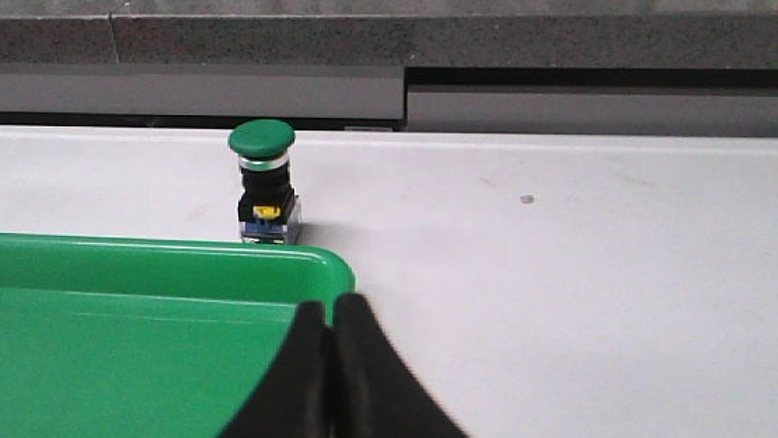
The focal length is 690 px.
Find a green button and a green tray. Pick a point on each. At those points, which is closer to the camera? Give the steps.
Green button: pixel (260, 139), depth: about 38.7 cm
Green tray: pixel (63, 371), depth: about 34.5 cm
Comparison: 34.5 < 38.7
Closer: green tray
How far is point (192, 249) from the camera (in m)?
0.384
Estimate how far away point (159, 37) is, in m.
0.530
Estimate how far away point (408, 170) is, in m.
0.497
